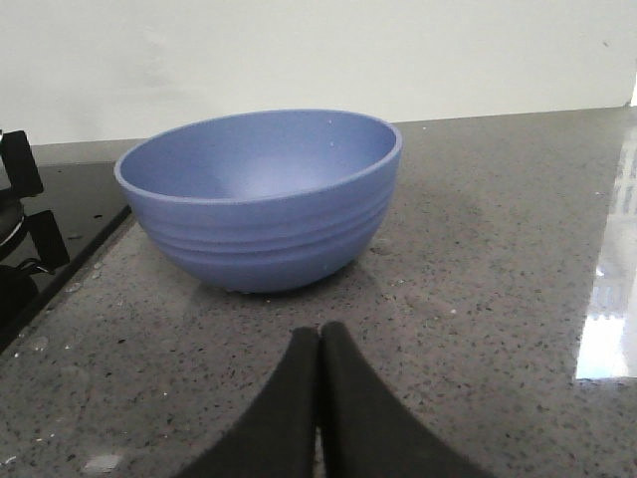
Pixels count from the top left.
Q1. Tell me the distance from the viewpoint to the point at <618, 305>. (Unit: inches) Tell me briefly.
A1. Close to 9.3 inches.

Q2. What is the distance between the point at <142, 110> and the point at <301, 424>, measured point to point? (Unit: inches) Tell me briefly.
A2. Best guess: 21.7 inches.

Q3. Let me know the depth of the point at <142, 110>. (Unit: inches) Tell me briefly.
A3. Looks like 22.1 inches.

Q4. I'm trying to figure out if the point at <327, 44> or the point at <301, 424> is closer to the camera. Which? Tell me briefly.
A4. The point at <301, 424> is closer to the camera.

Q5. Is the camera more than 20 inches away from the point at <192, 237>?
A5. no

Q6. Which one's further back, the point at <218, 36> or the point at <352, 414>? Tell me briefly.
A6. My answer is the point at <218, 36>.

